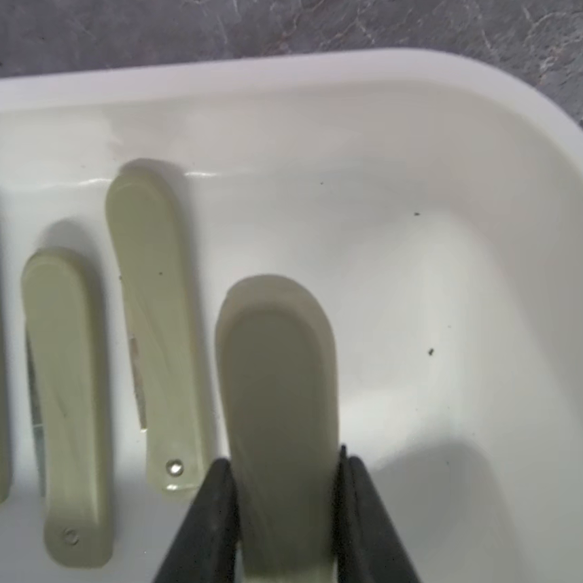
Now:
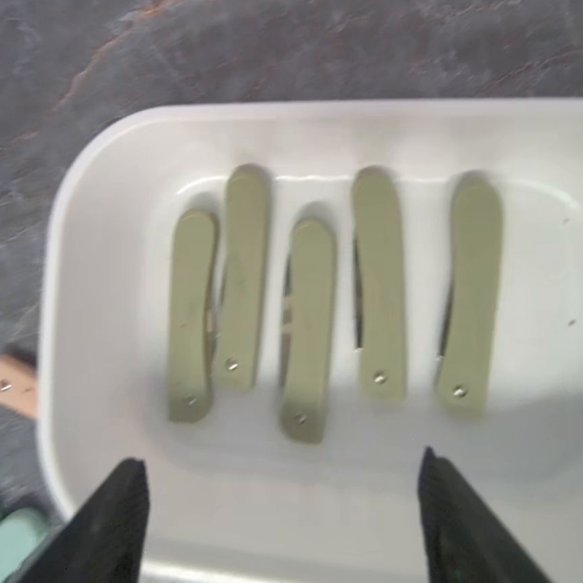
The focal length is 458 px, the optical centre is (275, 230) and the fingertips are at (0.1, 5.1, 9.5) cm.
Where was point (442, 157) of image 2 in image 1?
[240, 140]
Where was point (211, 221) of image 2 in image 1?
out of view
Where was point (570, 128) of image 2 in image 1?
[400, 96]
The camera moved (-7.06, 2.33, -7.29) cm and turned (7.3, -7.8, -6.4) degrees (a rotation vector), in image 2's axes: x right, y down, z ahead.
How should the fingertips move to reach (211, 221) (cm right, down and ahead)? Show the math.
In image 1: out of view, so can't triangulate
Depth by eye ~ 23.5 cm
Right of the camera = (x - centre x) * depth / focal length = (211 - 275) * 23.5 / 458 = -3.3 cm
Down from the camera = (y - centre y) * depth / focal length = (221 - 230) * 23.5 / 458 = -0.5 cm
From the fingertips = (right, down, depth) - fingertips = (-3.3, -0.5, 23.5) - (0.1, 5.1, 9.5) = (-3.4, -5.6, 14.0) cm
Would the fingertips close on that exact spot? no
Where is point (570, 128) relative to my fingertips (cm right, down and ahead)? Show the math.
In image 1: (400, 96)
Lens distortion: small
Without the rotation = (400, 96) rotated by (-7.3, 7.8, 6.4) degrees = (477, 171)
Parallax in x = 477 - 570 = -93 px
Pixels from centre = 477 - 275 = 202 px
Depth = (focal length * move right - pixels from centre * move ahead) / parallax = (458 * (-7.06) - 202 * (-7.29)) / (-93) = (-3233.48 - (-1472.58)) / (-93) = -1760.9 / (-93) = 18.9 cm
Right of the camera ~ 12.2 cm
Down from the camera ~ -3.9 cm
From the fingertips = (right, down, depth) - fingertips = (12.2, -3.9, 18.9) - (0.1, 5.1, 9.5) = (12.1, -9.0, 9.4) cm
Would the fingertips close on that exact spot? no
